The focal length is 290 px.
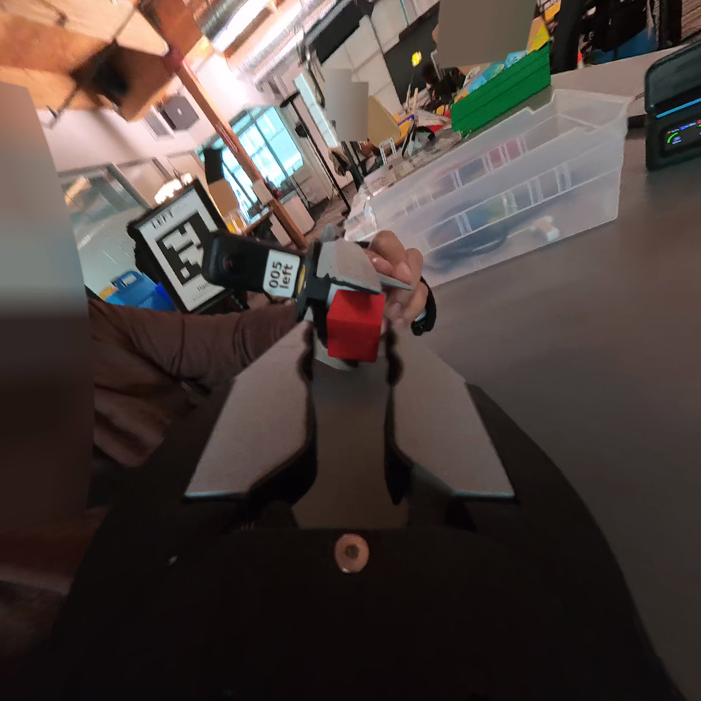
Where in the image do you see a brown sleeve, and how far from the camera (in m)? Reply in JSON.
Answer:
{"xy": [171, 349], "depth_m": 0.440}

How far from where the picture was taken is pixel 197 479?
65 millimetres

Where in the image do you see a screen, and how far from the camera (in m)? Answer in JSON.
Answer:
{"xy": [675, 125], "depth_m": 0.290}

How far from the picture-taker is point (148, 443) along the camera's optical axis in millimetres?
377

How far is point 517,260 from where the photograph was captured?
33.5 cm

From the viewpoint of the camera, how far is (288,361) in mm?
104

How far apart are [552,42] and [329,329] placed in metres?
2.501

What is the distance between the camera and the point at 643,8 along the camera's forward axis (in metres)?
2.623

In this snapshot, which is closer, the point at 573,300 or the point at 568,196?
the point at 573,300

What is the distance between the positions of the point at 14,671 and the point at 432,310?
1.540 ft

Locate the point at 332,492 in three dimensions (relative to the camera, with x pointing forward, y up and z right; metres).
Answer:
(0.239, -0.115, -0.014)

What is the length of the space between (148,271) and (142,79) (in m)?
3.988

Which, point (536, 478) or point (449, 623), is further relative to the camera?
point (536, 478)

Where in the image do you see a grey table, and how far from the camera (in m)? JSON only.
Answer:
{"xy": [569, 379], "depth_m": 0.204}

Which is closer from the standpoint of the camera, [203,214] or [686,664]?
[686,664]

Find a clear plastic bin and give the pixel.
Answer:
[512,190]

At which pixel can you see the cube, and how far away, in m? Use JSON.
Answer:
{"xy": [354, 326], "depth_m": 0.134}

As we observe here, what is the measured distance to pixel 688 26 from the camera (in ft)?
9.660

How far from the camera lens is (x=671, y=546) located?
12.7cm

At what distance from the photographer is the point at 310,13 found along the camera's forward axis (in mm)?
4604

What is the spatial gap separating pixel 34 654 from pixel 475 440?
42.6 cm

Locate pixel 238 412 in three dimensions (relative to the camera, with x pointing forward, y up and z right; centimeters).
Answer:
(8.2, -1.7, -3.1)
